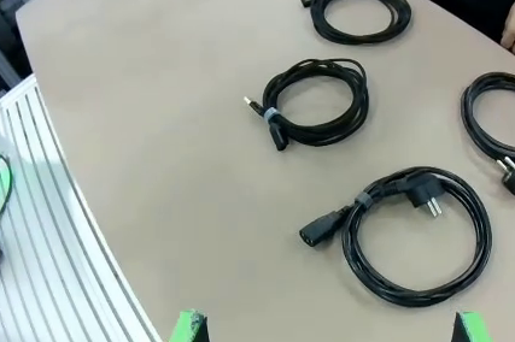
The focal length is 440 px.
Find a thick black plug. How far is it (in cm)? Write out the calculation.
Pixel: (323, 226)
Endpoints: (302, 239), (344, 218)
Size in pixels = √((344 - 302)² + (239 - 218)²) = 47 px
Actual size ≈ 5.0 cm
Distance from the camera = focal length · actual size / size in pixels = 440 · 5.0 / 47 = 46.8 cm
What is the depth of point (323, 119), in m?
0.537
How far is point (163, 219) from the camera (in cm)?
49.0
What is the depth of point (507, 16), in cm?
67.1
